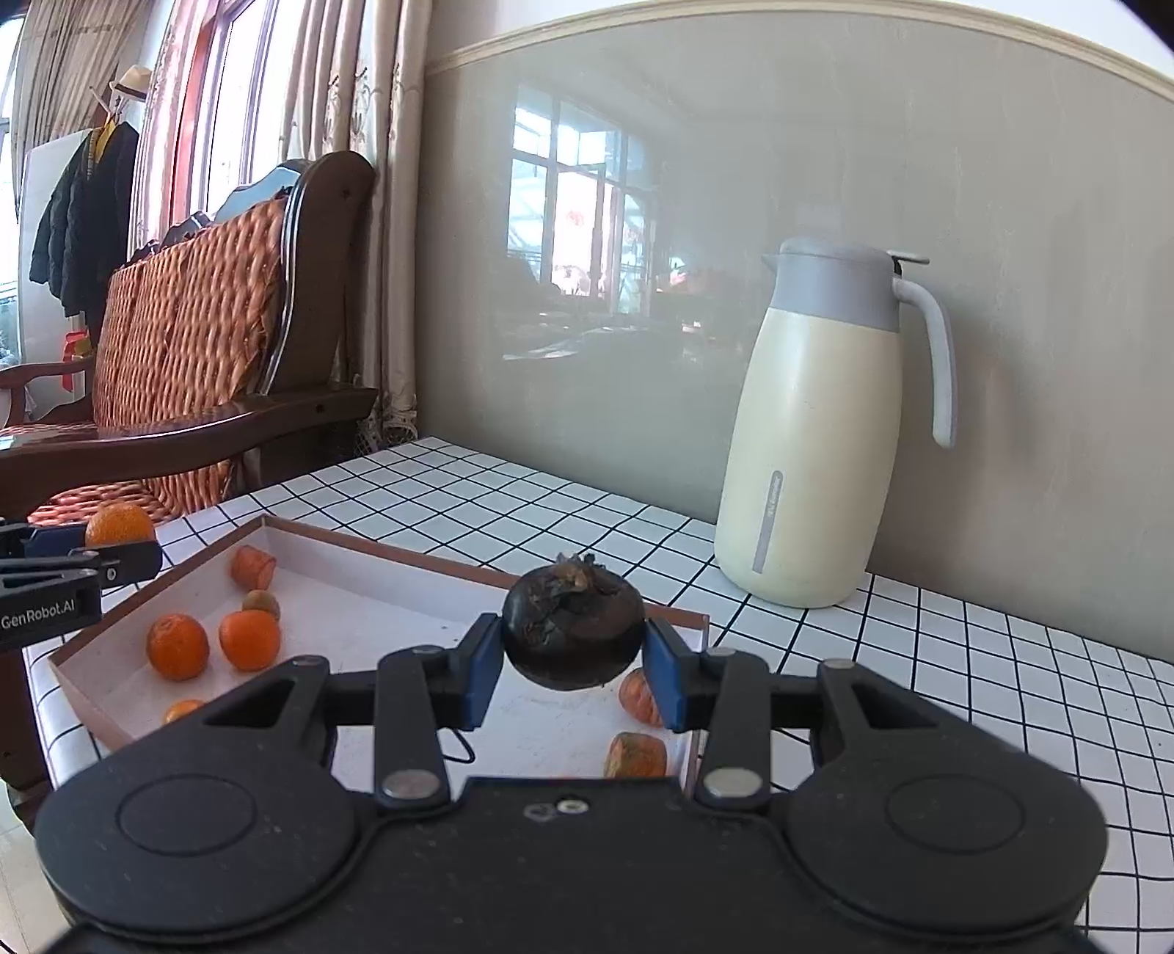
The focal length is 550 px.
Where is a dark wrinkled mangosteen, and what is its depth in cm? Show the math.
Position in the image: (572, 621)
Opposite edges: (503, 628), (644, 617)
Size in pixels = sqrt((644 - 503)**2 + (628 - 617)**2) = 141 px
Actual size ~ 3.6 cm
Distance = focal length * actual size / size in pixels = 550 * 3.6 / 141 = 14.0 cm
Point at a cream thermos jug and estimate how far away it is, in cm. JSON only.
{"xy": [813, 448], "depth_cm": 35.4}
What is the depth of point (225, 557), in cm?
33.7
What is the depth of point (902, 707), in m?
0.070
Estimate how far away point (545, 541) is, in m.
0.480
